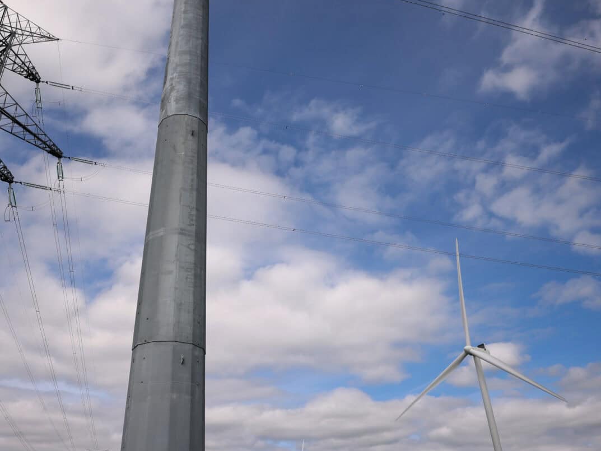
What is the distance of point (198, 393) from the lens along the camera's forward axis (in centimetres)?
1411

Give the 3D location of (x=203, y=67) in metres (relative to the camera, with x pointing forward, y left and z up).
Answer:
(16.89, 3.02, 4.84)

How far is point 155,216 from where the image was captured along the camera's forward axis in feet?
49.3

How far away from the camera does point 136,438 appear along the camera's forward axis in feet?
43.5

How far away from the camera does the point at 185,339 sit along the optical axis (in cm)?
1406

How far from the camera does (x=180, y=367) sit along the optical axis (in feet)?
45.3

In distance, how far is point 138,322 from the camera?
14250 millimetres

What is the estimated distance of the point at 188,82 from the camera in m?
16.3

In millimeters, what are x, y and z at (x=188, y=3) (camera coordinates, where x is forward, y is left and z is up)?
(17427, 3632, 7109)

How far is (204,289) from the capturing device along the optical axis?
49.6 ft

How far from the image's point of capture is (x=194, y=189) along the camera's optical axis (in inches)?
603

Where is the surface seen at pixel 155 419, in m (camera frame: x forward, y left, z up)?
(13.26, 3.39, -4.36)
